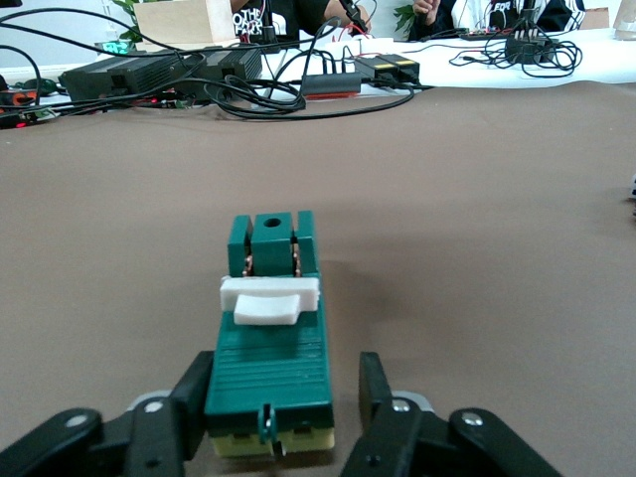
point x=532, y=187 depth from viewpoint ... 30.6 cm
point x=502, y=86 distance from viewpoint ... 60.8 cm
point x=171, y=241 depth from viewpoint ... 27.0 cm
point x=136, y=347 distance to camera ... 19.1 cm
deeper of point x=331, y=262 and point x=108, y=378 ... Point x=331, y=262
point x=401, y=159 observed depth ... 36.8 cm
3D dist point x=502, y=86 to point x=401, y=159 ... 36.1 cm
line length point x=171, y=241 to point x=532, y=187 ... 28.0 cm
